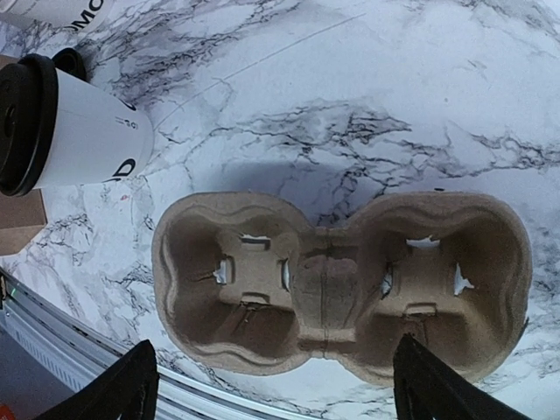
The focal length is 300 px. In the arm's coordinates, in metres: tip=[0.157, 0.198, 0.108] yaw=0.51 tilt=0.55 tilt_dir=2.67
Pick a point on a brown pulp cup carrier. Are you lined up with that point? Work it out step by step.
Brown pulp cup carrier: pixel (341, 280)
Going straight down, the gripper lands at: (309, 311)
Error right in the picture ≈ 0.016 m
Error up in the picture ≈ 0.016 m
Picture right, in the arm's axes = (cos(yaw), sin(yaw)) = (cos(0.51), sin(0.51)) = (0.873, 0.488)
Picture up, in the arm's axes = (-sin(yaw), cos(yaw)) = (-0.488, 0.873)
Move = error right · picture right + error up · picture up = 0.016 · (0.873, 0.488) + 0.016 · (-0.488, 0.873) = (0.006, 0.022) m
Target = tip + move = (0.157, 0.198) + (0.006, 0.022) = (0.163, 0.220) m
Length of the move = √(0.006² + 0.022²) = 0.023 m
Lined up (within 0.02 m)? 0.023 ≥ 0.02, so no
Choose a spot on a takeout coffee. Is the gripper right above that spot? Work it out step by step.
Takeout coffee: pixel (83, 131)
Going straight down, the gripper lands at: (309, 311)
Error right in the picture ≈ -0.124 m
Error up in the picture ≈ 0.097 m
Picture right, in the arm's axes = (cos(yaw), sin(yaw)) = (cos(0.51), sin(0.51)) = (0.873, 0.488)
Picture up, in the arm's axes = (-sin(yaw), cos(yaw)) = (-0.488, 0.873)
Move = error right · picture right + error up · picture up = -0.124 · (0.873, 0.488) + 0.097 · (-0.488, 0.873) = (-0.156, 0.024) m
Target = tip + move = (0.157, 0.198) + (-0.156, 0.024) = (0.001, 0.222) m
Length of the move = √((-0.156)² + 0.024²) = 0.158 m
Lined up (within 0.02 m)? 0.158 ≥ 0.02, so no
